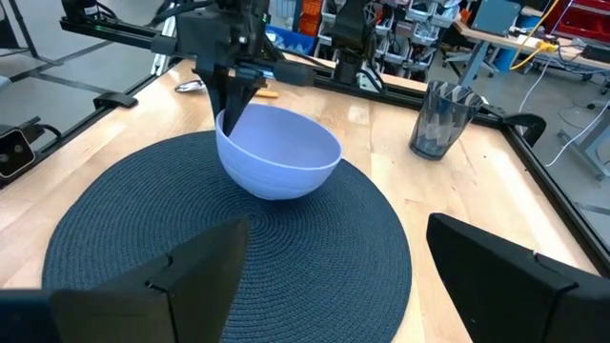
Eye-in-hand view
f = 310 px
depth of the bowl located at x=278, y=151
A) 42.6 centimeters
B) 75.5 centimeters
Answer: A
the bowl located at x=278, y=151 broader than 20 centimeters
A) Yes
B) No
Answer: B
